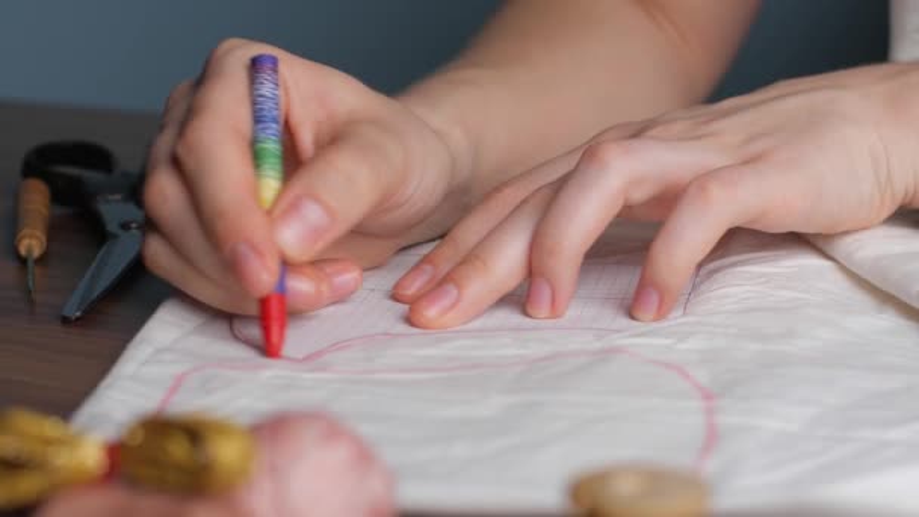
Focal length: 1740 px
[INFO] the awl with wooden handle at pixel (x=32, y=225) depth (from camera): 0.88 meters.
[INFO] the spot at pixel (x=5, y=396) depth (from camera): 0.71 meters.
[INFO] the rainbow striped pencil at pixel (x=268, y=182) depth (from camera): 0.73 meters.
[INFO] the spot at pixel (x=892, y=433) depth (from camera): 0.64 meters.
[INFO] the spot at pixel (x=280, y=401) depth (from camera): 0.67 meters.
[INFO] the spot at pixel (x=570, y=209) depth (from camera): 0.75 meters.
